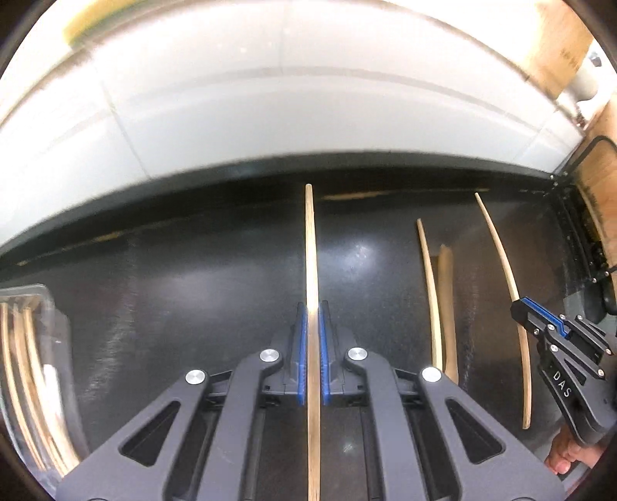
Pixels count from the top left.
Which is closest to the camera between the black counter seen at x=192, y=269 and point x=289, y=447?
Point x=289, y=447

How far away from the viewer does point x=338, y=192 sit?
8.1 inches

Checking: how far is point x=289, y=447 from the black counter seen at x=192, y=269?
5.9 inches

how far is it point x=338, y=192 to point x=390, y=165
2.1 inches

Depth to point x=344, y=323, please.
6.5 inches

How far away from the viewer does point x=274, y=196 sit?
7.7 inches

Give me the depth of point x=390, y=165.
7.3 inches

